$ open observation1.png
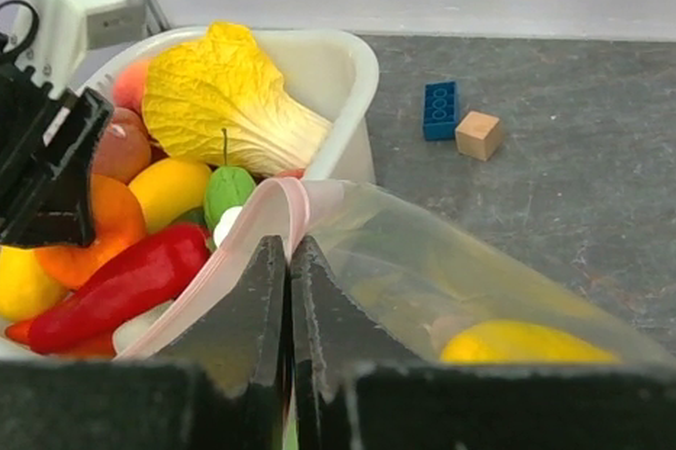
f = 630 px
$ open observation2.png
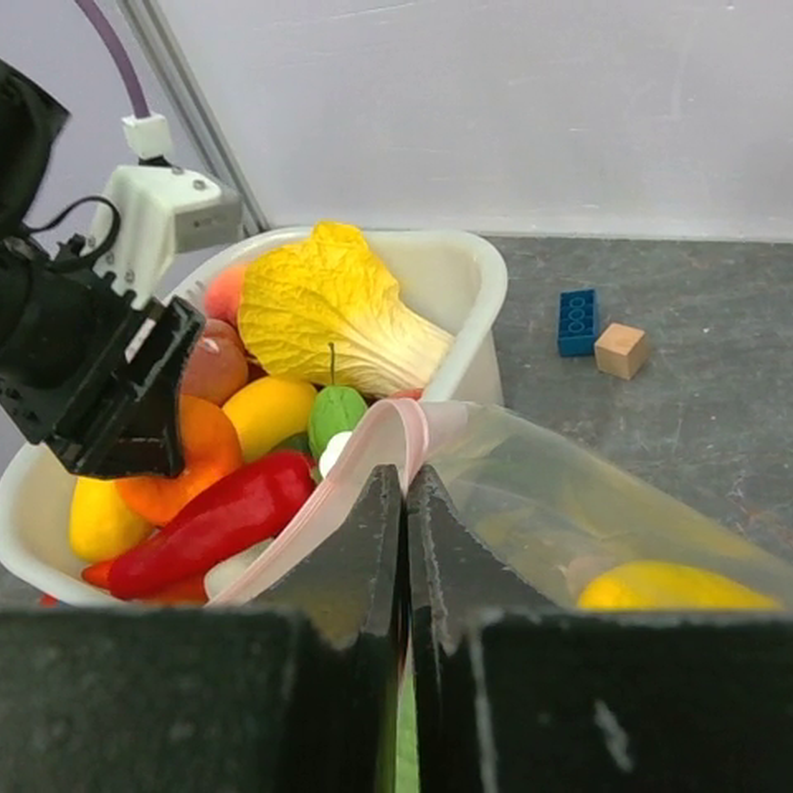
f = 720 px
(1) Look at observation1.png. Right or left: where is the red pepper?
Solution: Left.
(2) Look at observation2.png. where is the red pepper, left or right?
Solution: Left.
